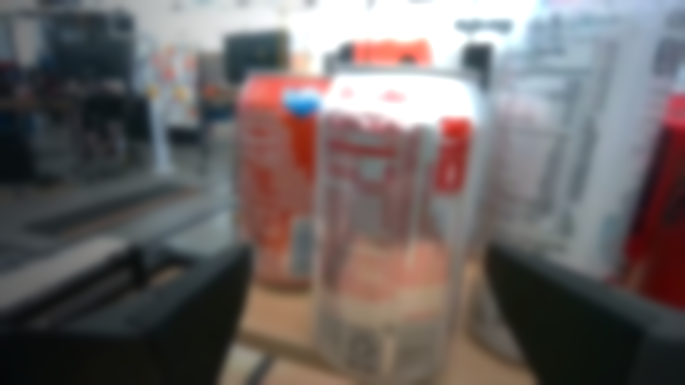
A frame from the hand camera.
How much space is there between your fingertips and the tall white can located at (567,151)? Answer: 81mm away.
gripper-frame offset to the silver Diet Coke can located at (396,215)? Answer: 8mm right, 8mm up and 11mm forward to reach the silver Diet Coke can located at (396,215).
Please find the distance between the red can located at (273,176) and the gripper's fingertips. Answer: My estimate: 92mm.
